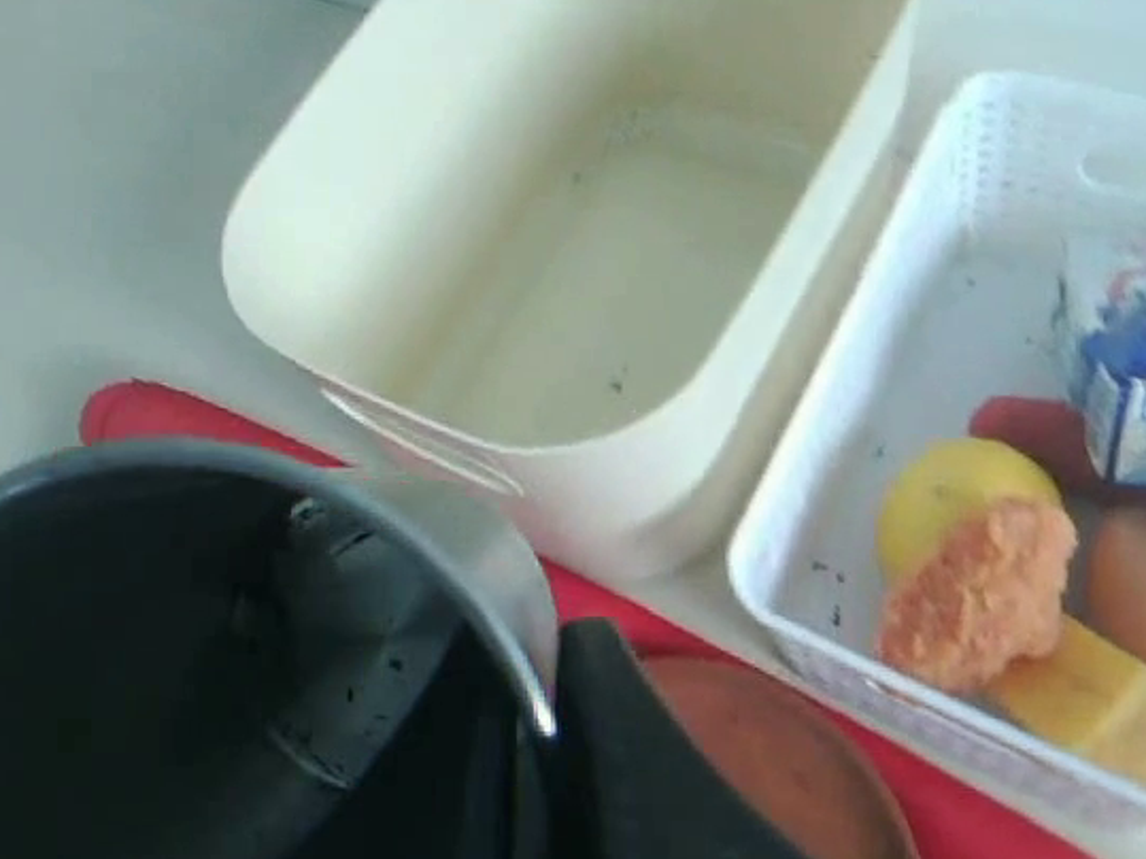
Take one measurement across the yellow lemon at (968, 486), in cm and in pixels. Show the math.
Physical size ≈ 5.2 cm
Edges: (879, 529), (1028, 458)
Apparent size = √((1028 − 879)² + (529 − 458)²) = 165 px
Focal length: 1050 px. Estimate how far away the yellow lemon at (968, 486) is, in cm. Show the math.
Distance from the camera = focal length × physical size / apparent size = 1050 × 5.2 / 165 = 33.1 cm
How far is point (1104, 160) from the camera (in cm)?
37.2
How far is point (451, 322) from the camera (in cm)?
47.4
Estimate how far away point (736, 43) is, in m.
0.454
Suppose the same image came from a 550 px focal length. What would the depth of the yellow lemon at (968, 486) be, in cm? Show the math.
Distance from the camera = focal length × physical size / apparent size = 550 × 5.2 / 165 = 17.3 cm
